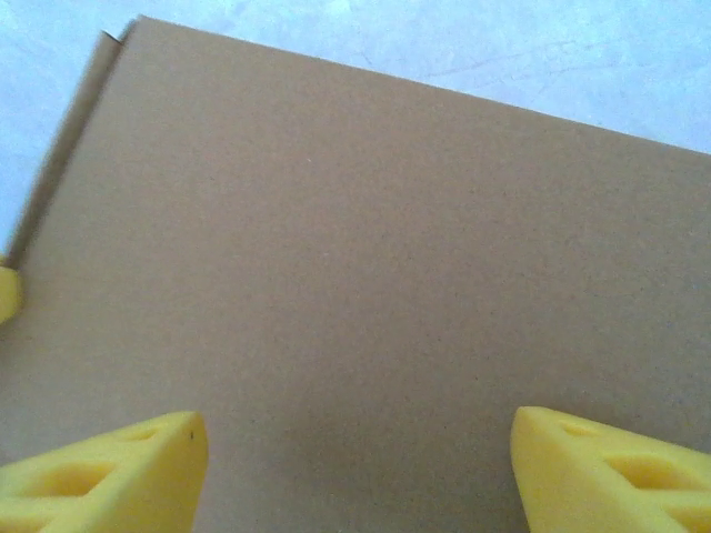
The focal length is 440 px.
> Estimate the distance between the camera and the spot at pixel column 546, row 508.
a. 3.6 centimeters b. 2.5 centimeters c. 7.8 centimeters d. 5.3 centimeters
c. 7.8 centimeters
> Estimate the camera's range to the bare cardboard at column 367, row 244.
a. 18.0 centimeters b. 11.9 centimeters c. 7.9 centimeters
b. 11.9 centimeters
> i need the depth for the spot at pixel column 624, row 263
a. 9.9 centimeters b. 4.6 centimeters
a. 9.9 centimeters
